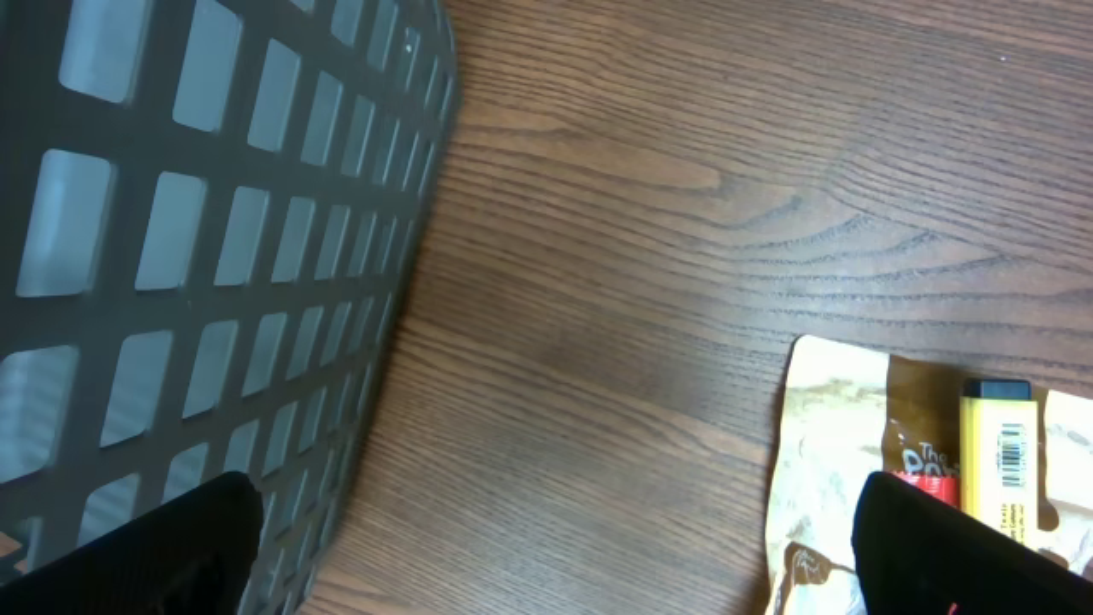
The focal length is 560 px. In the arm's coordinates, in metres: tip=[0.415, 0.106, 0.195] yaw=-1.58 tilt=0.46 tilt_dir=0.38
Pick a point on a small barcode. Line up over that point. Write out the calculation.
Small barcode: at (1011, 436)
Spot straight below the gripper: (615, 361)
Gap right in the image ≈ 0.162 m
Gap up in the image ≈ -0.020 m
Image right, in the arm's axes = (cos(yaw), sin(yaw)) = (cos(-1.58), sin(-1.58)) = (-0.009, -1.000)
Image up, in the arm's axes = (-sin(yaw), cos(yaw)) = (1.000, -0.009)
Move = gap right * image right + gap up * image up = 0.162 * (-0.009, -1.000) + (-0.020) * (1.000, -0.009) = (-0.021, -0.162) m
Goal = tip + move = (0.415, 0.106) + (-0.021, -0.162) = (0.394, -0.056) m
Distance to move = sqrt((-0.021)^2 + (-0.162)^2) = 0.163 m
Lined up before moving (within 0.02 m)? 0.163 >= 0.02, so no
